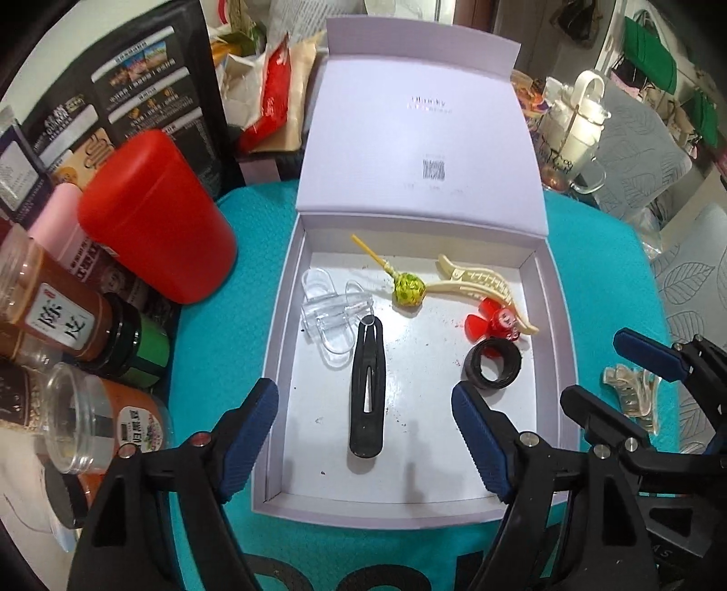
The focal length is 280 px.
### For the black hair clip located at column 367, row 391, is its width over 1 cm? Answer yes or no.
yes

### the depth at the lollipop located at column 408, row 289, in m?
Maybe 0.219 m.

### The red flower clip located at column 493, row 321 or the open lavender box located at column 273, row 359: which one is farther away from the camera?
The farther one is the red flower clip.

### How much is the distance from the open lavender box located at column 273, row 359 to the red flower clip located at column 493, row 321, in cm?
About 17.1 cm, straight-line.

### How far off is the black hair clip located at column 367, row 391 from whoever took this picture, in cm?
It's about 19.1 cm away.

